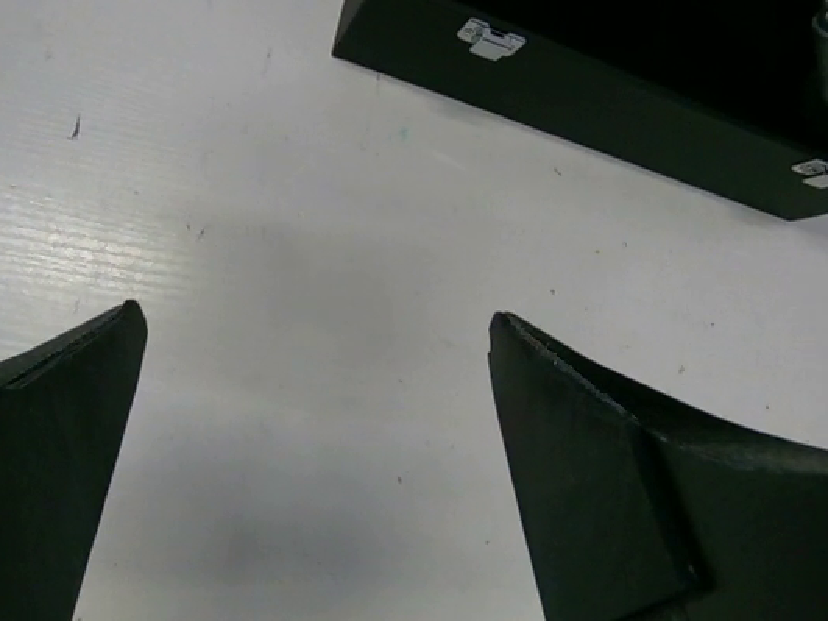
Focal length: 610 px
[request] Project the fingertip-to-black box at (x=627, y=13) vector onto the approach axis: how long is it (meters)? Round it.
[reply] Around 0.26 meters.
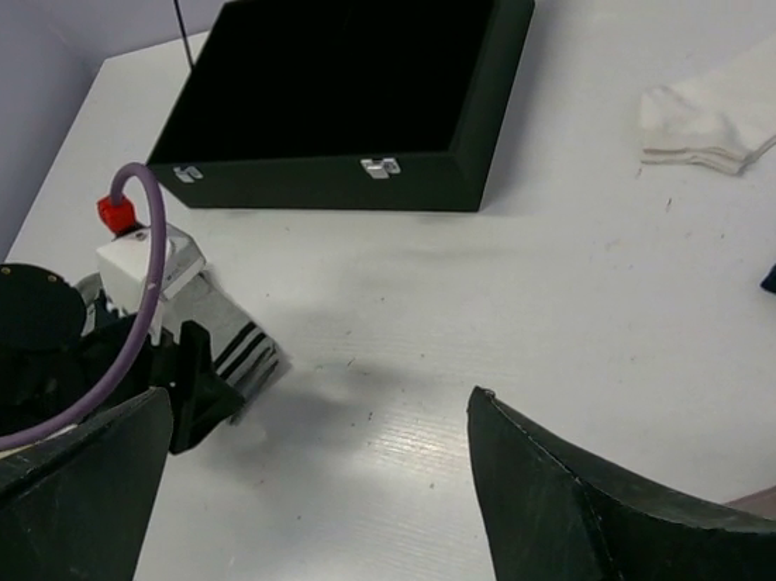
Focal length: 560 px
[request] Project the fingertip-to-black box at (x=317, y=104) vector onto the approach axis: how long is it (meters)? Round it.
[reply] Around 0.42 meters.
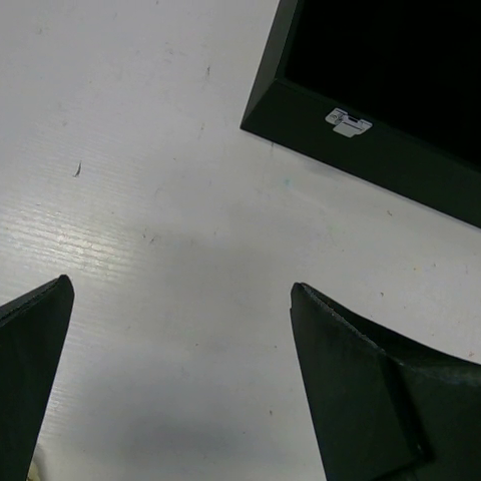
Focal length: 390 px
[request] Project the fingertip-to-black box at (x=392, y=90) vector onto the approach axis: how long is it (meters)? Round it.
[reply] Around 0.23 meters.
